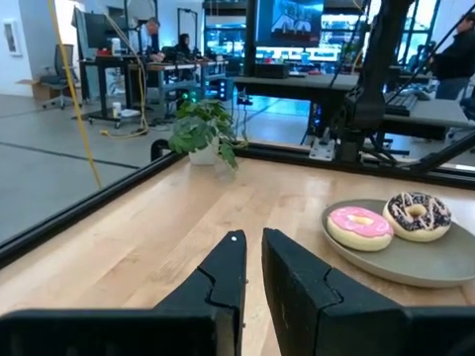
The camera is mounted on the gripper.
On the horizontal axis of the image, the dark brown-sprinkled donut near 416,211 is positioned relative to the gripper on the right.
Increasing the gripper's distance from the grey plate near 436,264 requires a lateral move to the left.
